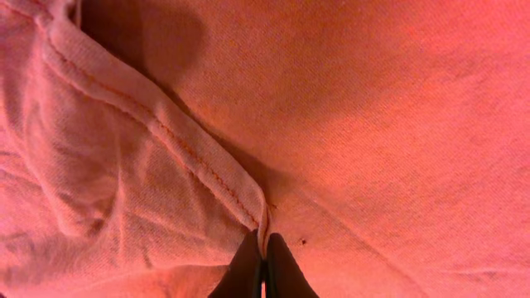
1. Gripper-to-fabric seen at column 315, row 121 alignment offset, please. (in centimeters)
1.9 cm right and 4.0 cm up in the gripper's frame.
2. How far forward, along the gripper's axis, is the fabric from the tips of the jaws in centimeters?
Approx. 1.9 cm.
